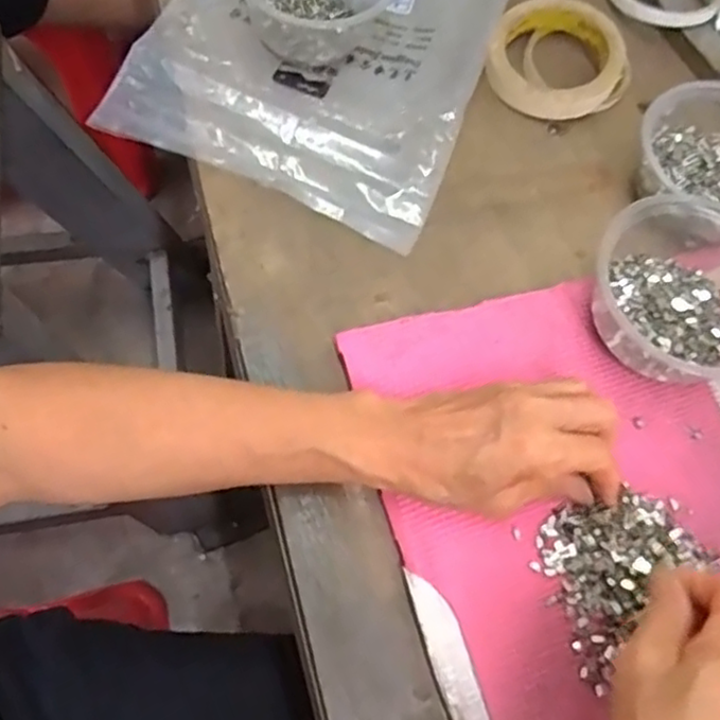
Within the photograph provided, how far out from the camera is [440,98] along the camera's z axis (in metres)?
0.50

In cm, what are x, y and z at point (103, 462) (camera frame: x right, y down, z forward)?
(-12.8, 5.1, 35.4)

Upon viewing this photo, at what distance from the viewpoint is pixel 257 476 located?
38.1 centimetres

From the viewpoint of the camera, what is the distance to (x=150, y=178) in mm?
1171

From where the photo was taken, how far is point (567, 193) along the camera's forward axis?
50.4 centimetres

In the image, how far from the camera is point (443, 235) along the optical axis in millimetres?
479

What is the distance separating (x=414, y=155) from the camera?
19.39 inches

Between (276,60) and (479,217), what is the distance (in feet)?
0.62

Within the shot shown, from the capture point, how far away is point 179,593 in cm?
103.3

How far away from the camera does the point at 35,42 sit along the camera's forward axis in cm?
80.5

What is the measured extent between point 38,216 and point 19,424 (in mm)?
984

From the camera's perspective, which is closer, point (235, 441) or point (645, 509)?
point (235, 441)

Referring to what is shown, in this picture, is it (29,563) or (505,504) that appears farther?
(29,563)

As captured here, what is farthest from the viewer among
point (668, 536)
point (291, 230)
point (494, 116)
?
point (494, 116)

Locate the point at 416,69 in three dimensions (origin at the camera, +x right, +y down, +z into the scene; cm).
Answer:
(4.2, -21.5, 51.5)

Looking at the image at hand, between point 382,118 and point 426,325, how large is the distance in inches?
6.52

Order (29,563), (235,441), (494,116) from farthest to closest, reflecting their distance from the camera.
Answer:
(29,563)
(494,116)
(235,441)

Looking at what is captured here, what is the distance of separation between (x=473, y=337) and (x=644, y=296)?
0.353 ft

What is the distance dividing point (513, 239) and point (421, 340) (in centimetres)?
10.9

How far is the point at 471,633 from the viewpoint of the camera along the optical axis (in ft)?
1.28

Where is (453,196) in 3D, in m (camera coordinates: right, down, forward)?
(0.064, -0.113, 0.489)

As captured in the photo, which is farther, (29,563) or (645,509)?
(29,563)

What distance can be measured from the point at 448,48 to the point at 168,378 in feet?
1.06
